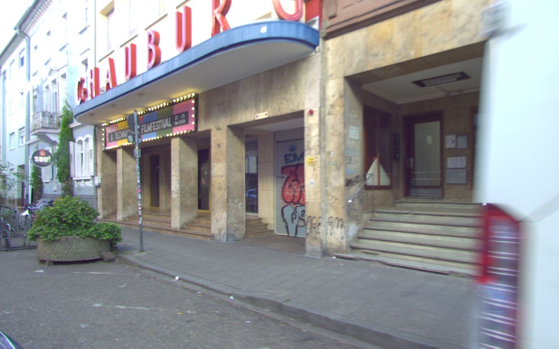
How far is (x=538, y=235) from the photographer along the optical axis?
4.49 meters

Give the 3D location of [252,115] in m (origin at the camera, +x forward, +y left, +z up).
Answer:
(8.15, 0.63, 1.35)

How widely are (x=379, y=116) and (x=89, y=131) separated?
44.8 ft

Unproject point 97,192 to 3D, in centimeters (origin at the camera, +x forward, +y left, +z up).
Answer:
(1511, 783, -76)

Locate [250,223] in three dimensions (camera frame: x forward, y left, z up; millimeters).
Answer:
(10105, 832, -1382)

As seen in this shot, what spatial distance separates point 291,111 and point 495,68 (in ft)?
20.5

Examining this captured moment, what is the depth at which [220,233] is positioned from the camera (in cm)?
895

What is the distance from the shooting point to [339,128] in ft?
21.8

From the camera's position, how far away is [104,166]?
1492cm

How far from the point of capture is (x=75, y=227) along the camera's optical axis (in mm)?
7601

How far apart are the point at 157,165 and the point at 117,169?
3178 millimetres

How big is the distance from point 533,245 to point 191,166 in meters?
8.82

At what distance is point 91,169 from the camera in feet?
50.7

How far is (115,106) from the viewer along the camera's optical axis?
11520 millimetres

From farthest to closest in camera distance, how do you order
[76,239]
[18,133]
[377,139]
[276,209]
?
1. [18,133]
2. [276,209]
3. [377,139]
4. [76,239]

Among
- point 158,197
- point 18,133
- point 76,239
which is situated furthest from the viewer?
point 18,133

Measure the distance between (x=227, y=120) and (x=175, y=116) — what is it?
2493mm

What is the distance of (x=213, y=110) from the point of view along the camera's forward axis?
9263 mm

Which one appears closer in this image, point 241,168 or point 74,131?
point 241,168

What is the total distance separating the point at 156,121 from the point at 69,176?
921 centimetres

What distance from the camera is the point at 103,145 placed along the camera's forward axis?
1454 centimetres

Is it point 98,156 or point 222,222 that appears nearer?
point 222,222

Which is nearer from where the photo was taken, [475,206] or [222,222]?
[475,206]
